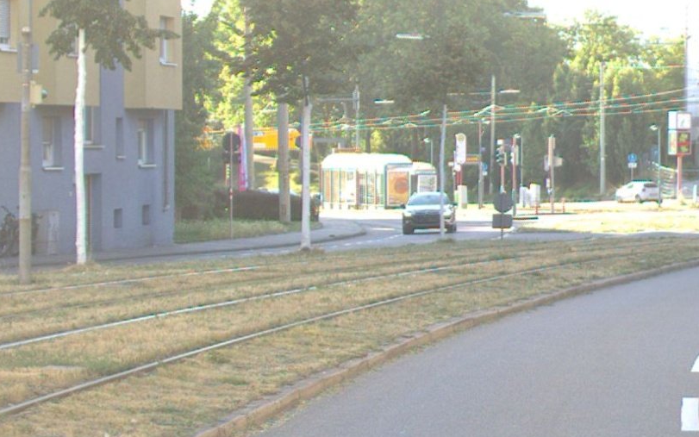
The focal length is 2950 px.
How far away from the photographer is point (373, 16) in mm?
63888

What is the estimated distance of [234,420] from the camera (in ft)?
57.4

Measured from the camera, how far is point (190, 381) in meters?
19.9

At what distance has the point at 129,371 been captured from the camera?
20721 mm

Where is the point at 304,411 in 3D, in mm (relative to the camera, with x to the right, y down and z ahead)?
(-296, 1265, 19523)

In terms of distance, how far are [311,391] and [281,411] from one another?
1447 mm

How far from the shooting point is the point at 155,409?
58.0 feet

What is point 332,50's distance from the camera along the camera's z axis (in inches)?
2510

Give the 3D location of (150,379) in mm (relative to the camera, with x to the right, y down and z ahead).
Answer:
(-1310, 1057, 19589)

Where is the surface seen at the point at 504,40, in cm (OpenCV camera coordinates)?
(418, -477, 7936)

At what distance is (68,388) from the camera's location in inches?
741

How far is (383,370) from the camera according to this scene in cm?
2361

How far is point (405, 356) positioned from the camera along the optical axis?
25330 millimetres
